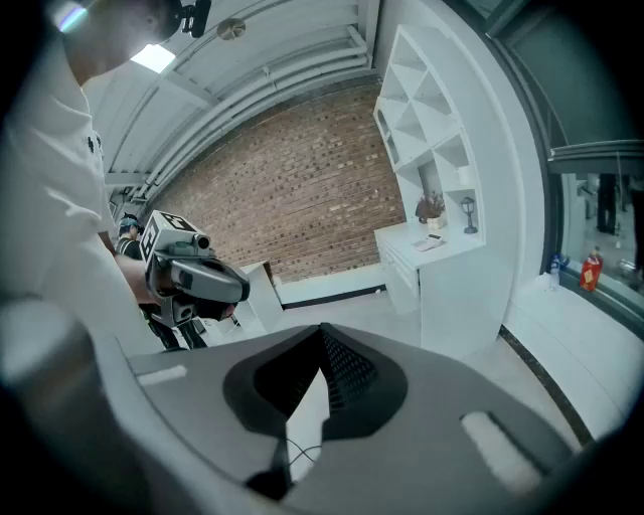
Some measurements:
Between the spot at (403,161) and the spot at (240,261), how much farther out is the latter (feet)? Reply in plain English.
Estimated 3.2 ft.
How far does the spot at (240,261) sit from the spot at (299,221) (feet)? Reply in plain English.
Approximately 3.5 ft.
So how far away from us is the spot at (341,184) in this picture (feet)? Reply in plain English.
About 5.1 ft.
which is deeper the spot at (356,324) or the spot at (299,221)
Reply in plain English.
the spot at (299,221)
